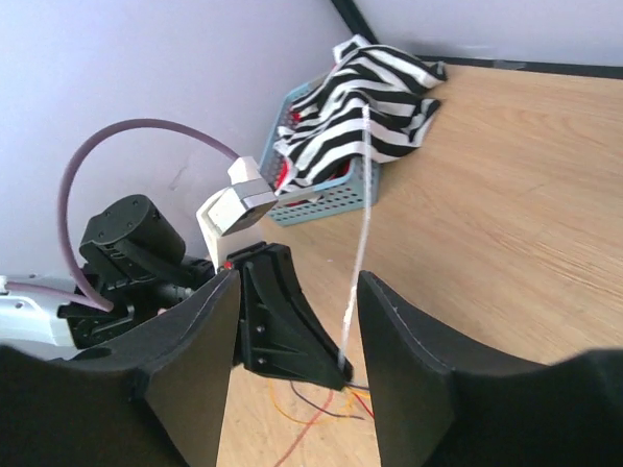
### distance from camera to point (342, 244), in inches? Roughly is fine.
About 24in.

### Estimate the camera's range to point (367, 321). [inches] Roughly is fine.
Point (367, 321) sits about 5in away.

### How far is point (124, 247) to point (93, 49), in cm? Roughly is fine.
Around 50cm.

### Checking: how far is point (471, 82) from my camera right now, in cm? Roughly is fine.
Roughly 64cm.

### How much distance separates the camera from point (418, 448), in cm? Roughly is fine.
8cm.

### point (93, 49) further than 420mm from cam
yep

